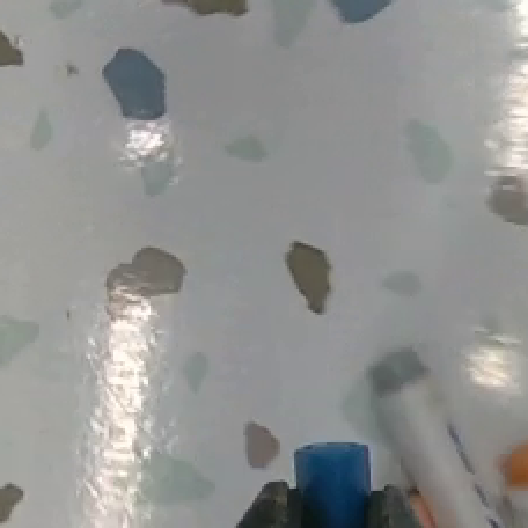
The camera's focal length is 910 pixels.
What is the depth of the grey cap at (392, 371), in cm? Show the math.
True size ≈ 1.2 cm
Edges: (370, 383), (420, 358)
Apparent size = sqrt((420 - 370)^2 + (383 - 358)^2) = 56 px
Distance = focal length * true size / apparent size = 910 * 1.2 / 56 = 19.5 cm
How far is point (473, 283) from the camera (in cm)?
19.2
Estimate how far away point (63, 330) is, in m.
0.198
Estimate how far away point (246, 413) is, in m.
0.198
